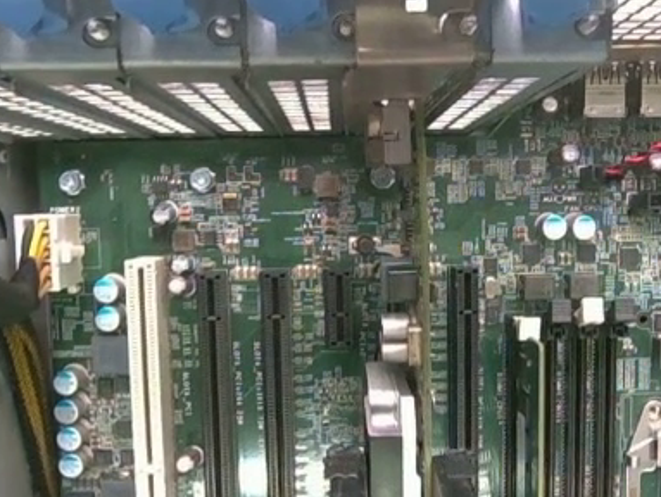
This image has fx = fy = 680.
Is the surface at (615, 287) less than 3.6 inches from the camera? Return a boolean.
False
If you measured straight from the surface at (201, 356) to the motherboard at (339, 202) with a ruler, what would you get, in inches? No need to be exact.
3
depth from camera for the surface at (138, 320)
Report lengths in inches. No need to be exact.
8
